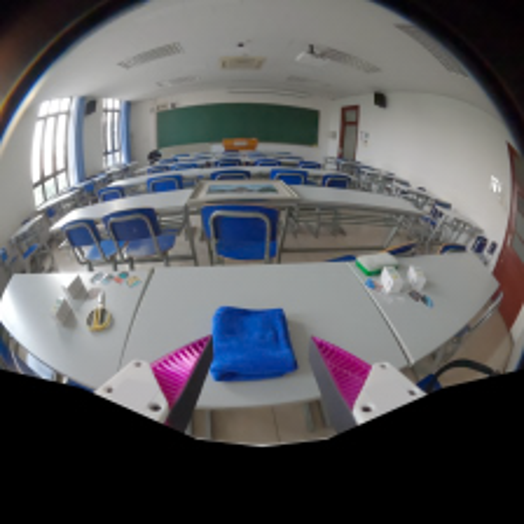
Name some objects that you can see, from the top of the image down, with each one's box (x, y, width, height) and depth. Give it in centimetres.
- green chalkboard: [157, 103, 161, 44]; 566.9 cm
- wooden podium: [222, 138, 35, 12]; 494.2 cm
- blue chair: [211, 168, 39, 12]; 179.8 cm
- blue chair: [271, 168, 38, 17]; 192.3 cm
- blue chair: [320, 173, 31, 16]; 200.4 cm
- blue chair: [147, 175, 35, 17]; 177.7 cm
- framed picture: [187, 180, 112, 24]; 123.3 cm
- blue chair: [98, 187, 26, 14]; 158.6 cm
- blue chair: [201, 206, 77, 58]; 104.5 cm
- blue chair: [103, 208, 72, 63]; 101.8 cm
- blue chair: [384, 241, 32, 14]; 72.6 cm
- white box: [381, 267, 21, 25]; 49.6 cm
- white box: [407, 267, 19, 25]; 51.5 cm
- blue folded towel: [211, 306, 86, 75]; 33.6 cm

